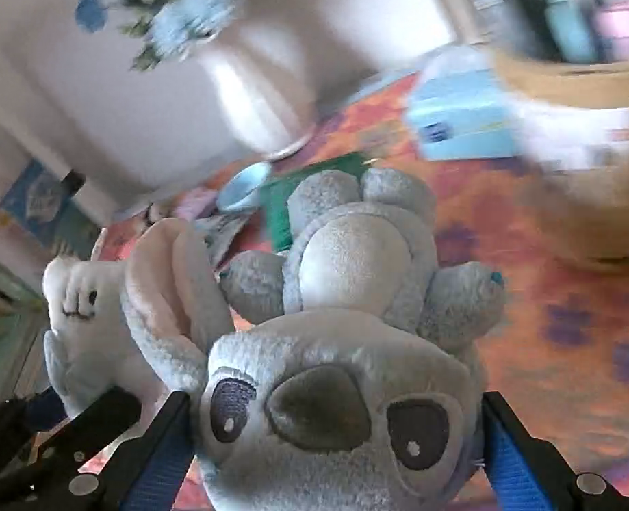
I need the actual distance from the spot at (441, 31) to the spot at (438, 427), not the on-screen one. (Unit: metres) 0.525 m
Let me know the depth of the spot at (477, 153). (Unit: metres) 0.302 m
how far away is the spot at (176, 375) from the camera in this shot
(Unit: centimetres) 11.3 cm
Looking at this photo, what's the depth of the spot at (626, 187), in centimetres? 16.0 cm
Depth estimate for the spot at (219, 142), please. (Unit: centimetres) 62.5 cm
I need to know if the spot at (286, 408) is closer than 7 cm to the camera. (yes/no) No
